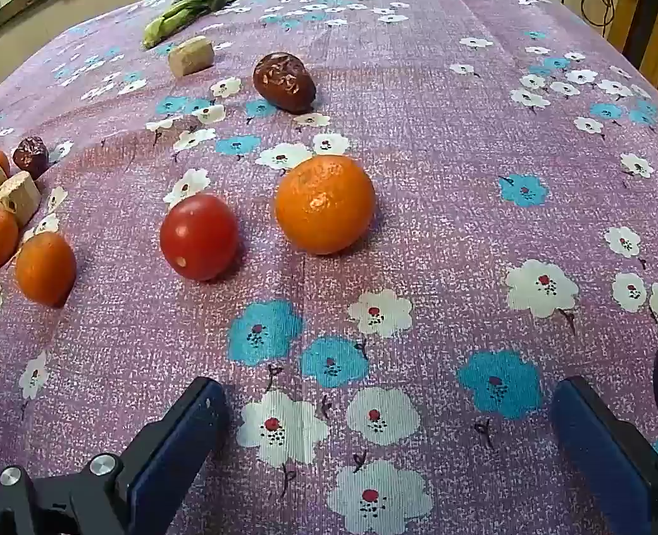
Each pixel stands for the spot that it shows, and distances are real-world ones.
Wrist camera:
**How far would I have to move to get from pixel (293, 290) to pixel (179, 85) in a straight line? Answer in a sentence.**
Measured in 3D, the distance from pixel (293, 290) to pixel (179, 85) is 21.0cm.

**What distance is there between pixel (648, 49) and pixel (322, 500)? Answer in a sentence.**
Measured point to point, pixel (648, 49) and pixel (322, 500) are 139.7cm apart.

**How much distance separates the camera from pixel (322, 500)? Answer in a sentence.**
Seen from the camera, pixel (322, 500) lies at a depth of 9.5cm.

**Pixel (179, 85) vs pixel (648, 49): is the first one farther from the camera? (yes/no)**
no

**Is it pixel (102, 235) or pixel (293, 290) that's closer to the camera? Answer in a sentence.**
Of pixel (102, 235) and pixel (293, 290), nearest the camera position is pixel (293, 290).

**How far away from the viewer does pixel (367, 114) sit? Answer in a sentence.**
The camera sees pixel (367, 114) at a depth of 20.2cm.

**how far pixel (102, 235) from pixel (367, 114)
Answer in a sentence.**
The estimated distance from pixel (367, 114) to pixel (102, 235) is 15.2cm.

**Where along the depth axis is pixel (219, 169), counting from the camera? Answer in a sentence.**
From where the picture was taken, pixel (219, 169) is about 18.3cm away.

